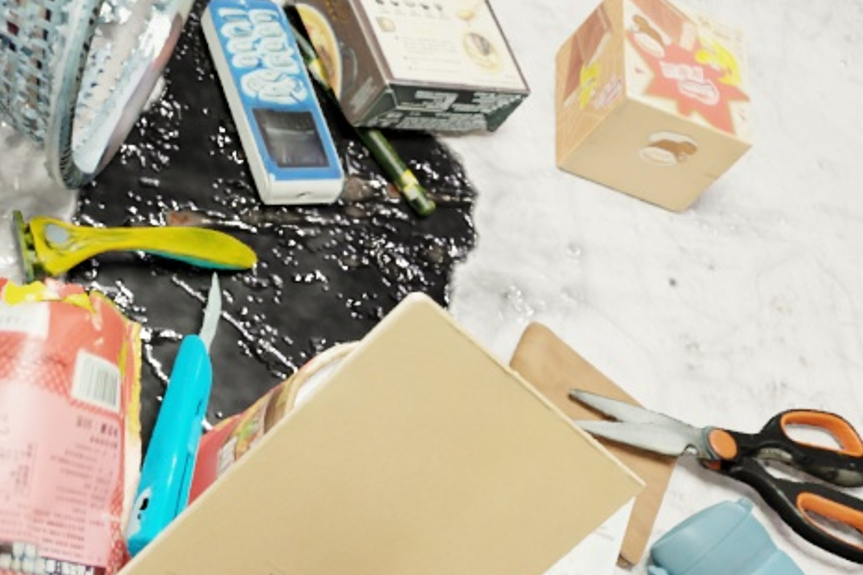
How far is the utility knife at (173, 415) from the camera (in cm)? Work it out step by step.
Edge pixels: (211, 274), (150, 541)
Physical size across the line of sight ≈ 12.9 cm
Size in pixels = sqrt((211 - 150)^2 + (541 - 274)^2) = 274 px
Focal length ≈ 1710 px
Depth = focal length * physical size / size in pixels = 1710 * 12.9 / 274 = 80.5 cm
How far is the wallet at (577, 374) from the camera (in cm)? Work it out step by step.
Edge pixels: (524, 328), (646, 551)
Physical size across the line of sight ≈ 14.0 cm
Size in pixels = sqrt((646 - 524)^2 + (551 - 328)^2) = 254 px
Depth = focal length * physical size / size in pixels = 1710 * 14.0 / 254 = 94.3 cm
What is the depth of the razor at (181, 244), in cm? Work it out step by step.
Edge pixels: (18, 245), (256, 264)
Physical size across the line of sight ≈ 12.0 cm
Size in pixels = sqrt((256 - 18)^2 + (264 - 245)^2) = 239 px
Depth = focal length * physical size / size in pixels = 1710 * 12.0 / 239 = 85.9 cm
